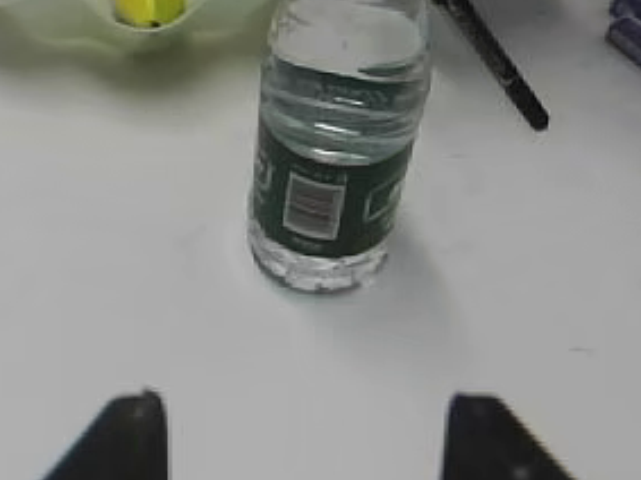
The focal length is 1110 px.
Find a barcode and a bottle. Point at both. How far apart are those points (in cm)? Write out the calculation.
Barcode: pixel (311, 204), depth ≈ 40.0 cm
Bottle: pixel (347, 69), depth ≈ 35.9 cm
Difference in the image plane ≈ 4.6 cm
Depth difference = 40.0 - 35.9 = 4.1 cm
Straight-line distance = sqrt(difference in the image plane^2 + depth difference^2) = sqrt(4.6^2 + 4.1^2) = 6.2 cm
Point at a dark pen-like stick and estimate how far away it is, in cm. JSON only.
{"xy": [476, 30], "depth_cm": 55.2}
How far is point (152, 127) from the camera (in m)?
0.493
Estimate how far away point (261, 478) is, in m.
0.382
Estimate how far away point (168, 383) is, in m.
0.404
